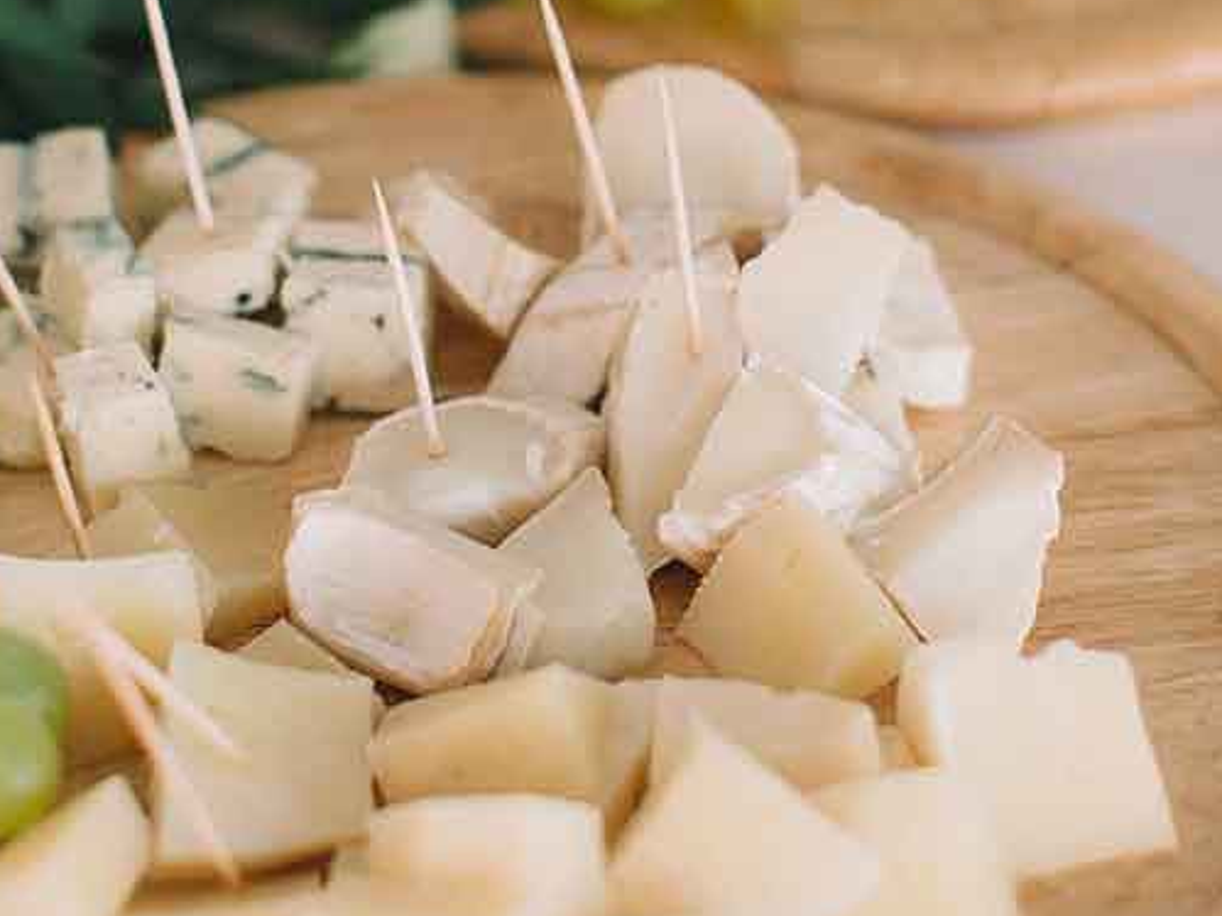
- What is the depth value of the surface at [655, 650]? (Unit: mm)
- 737 millimeters
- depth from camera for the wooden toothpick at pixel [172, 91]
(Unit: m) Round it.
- 0.77 meters
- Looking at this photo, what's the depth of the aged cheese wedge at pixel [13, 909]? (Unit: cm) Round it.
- 65 centimeters
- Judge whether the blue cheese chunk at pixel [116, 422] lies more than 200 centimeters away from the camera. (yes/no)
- No
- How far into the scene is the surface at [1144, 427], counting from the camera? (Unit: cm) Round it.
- 78 centimeters
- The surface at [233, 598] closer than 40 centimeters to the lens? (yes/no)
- No
